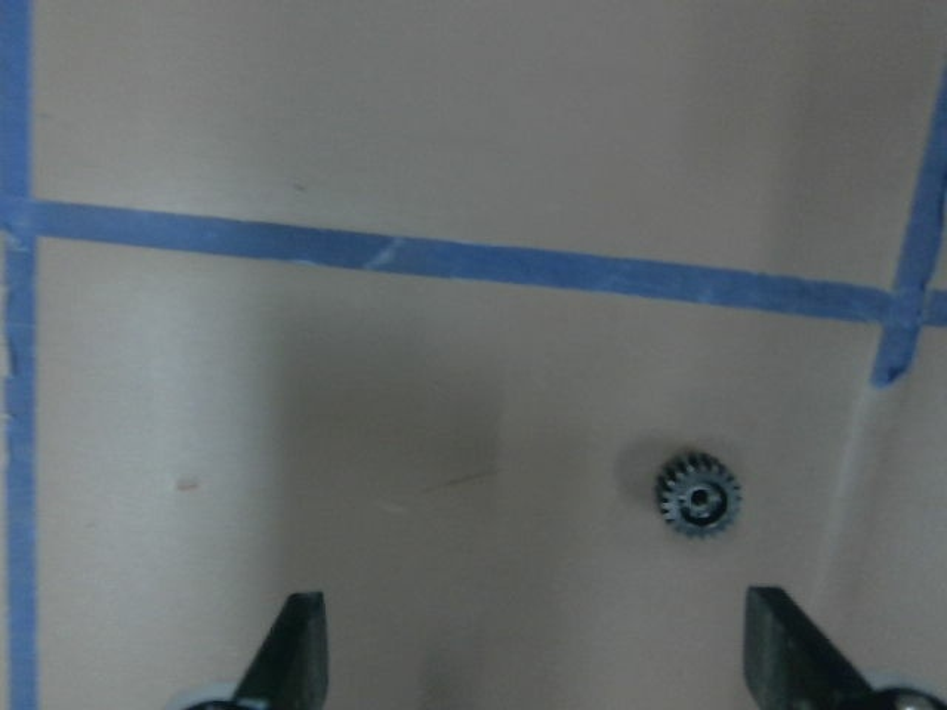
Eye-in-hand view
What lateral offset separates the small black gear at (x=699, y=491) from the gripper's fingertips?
right: 4.9 cm
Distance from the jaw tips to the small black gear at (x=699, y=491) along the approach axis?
3.2 cm
